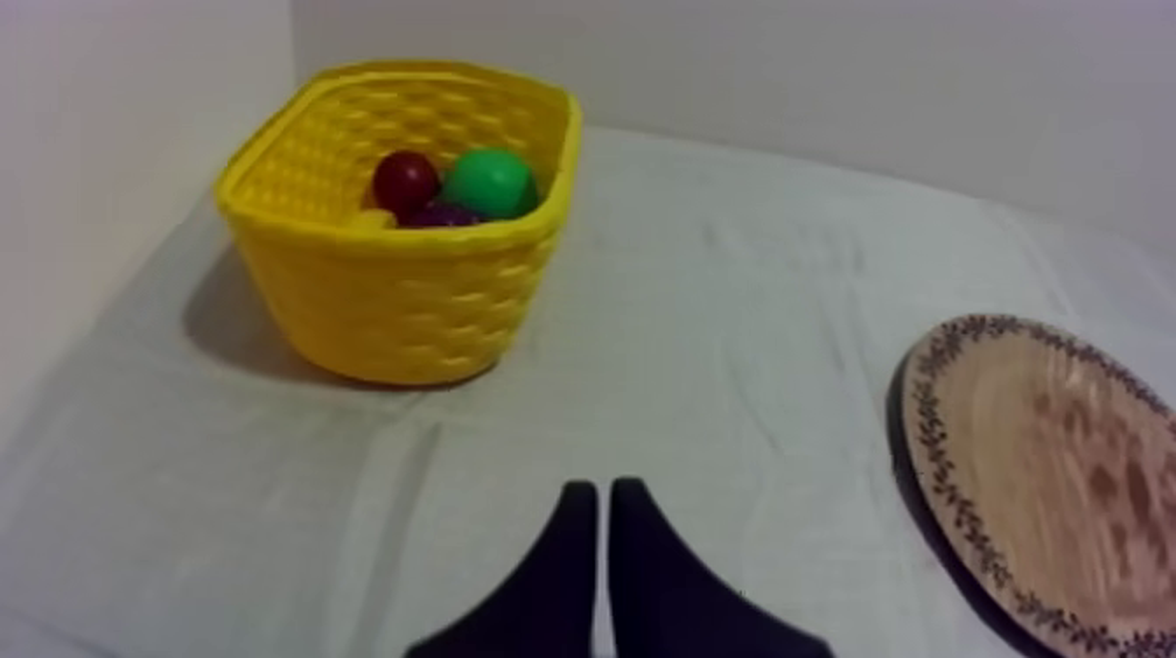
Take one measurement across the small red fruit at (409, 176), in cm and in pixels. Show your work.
Physical size ≈ 4.8 cm
Opposite edges: (379, 207), (427, 159)
Size in pixels = √((427 - 379)² + (207 - 159)²) = 68 px
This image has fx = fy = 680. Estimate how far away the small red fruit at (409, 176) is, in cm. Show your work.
Depth = focal length × physical size / size in pixels = 680 × 4.8 / 68 = 48.0 cm
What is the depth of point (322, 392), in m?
0.355
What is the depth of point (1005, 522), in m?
0.314
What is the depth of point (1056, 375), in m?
0.417
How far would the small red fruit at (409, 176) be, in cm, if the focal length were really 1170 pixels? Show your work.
Depth = focal length × physical size / size in pixels = 1170 × 4.8 / 68 = 82.6 cm
